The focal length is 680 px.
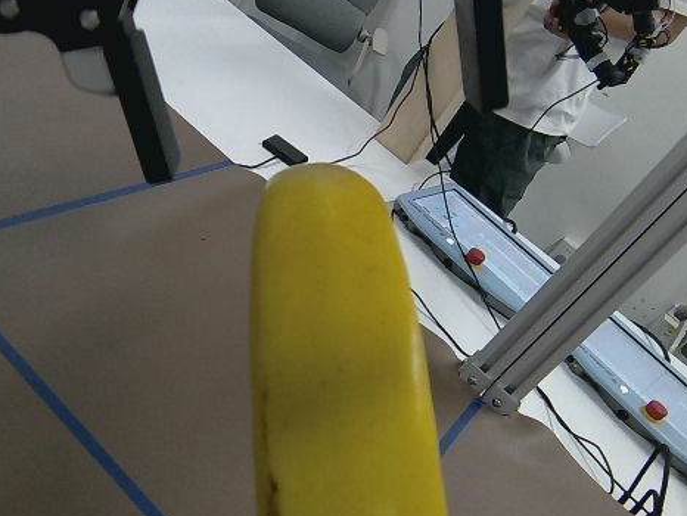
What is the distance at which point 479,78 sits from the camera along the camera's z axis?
0.236m

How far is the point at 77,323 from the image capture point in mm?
525

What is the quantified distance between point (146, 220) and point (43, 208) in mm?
99

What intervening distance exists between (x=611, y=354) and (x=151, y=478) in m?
0.870

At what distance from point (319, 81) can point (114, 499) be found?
3.901 ft

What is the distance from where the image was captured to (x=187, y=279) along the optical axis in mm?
630

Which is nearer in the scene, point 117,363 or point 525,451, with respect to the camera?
point 117,363

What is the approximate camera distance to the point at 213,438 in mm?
512

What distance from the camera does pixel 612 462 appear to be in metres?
0.959

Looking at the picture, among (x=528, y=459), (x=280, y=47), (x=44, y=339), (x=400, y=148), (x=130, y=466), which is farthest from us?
(x=280, y=47)

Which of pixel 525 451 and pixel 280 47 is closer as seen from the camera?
pixel 525 451

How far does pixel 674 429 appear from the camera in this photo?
3.439ft

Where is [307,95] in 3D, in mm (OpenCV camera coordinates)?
(-75, -335, 1398)

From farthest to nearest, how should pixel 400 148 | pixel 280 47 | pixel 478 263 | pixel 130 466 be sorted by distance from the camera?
pixel 280 47
pixel 400 148
pixel 478 263
pixel 130 466

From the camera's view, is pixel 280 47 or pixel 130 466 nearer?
pixel 130 466

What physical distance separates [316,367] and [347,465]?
0.060ft

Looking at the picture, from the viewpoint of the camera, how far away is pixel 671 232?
0.598 meters

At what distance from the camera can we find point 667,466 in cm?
99.3

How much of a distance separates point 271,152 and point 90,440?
0.739 metres

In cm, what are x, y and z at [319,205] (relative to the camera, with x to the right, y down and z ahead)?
(-0.5, -1.1, 14.9)

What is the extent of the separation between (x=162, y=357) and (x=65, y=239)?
0.473 feet

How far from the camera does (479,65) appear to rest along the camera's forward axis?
9.16 inches

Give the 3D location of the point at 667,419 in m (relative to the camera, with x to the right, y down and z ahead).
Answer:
(0.487, 0.244, 1.061)
